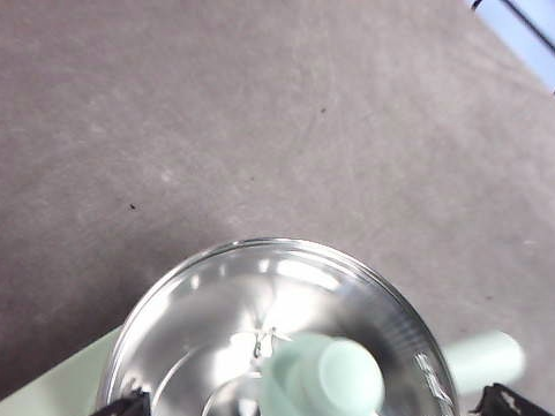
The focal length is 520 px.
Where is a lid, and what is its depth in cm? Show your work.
Pixel: (254, 316)
Opposite edges: (98, 395), (454, 395)
Apparent span = 454 − 98 = 356 px
Real span ≈ 15.3 cm
Depth = focal length × real span / apparent span = 520 × 15.3 / 356 = 22.3 cm
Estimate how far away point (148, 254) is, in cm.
37.6
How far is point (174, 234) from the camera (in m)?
0.39
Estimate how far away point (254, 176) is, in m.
0.45
